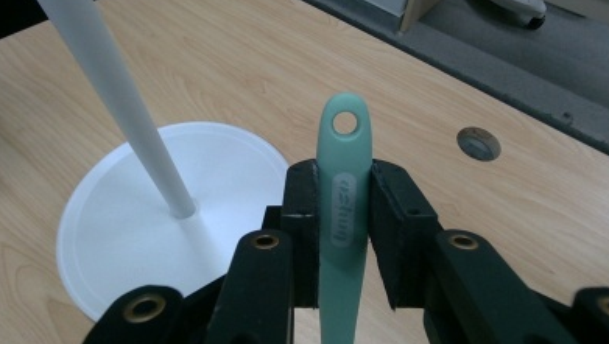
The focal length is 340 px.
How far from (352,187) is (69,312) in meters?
0.272

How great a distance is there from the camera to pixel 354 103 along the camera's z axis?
0.307 feet

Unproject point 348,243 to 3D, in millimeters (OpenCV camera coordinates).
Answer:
(14, 24, 112)

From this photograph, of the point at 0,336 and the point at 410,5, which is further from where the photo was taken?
the point at 410,5

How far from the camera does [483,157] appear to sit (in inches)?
14.32

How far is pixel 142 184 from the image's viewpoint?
31.8 centimetres

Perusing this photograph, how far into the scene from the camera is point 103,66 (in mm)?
162

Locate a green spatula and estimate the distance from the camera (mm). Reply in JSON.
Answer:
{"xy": [343, 182], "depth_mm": 100}

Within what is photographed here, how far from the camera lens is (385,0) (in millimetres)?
1395

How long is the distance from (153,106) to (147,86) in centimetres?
3.6

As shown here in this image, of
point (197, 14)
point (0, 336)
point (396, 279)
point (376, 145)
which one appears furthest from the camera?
point (197, 14)

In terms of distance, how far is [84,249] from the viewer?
0.925ft

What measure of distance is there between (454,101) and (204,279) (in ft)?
1.129

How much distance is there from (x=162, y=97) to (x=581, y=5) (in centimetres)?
127.7

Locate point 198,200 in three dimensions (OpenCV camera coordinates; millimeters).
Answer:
(-96, 25, 311)

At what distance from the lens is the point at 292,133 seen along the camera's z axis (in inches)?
14.65

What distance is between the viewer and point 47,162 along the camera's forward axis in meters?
0.341

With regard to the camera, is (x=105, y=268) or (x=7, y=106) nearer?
(x=105, y=268)
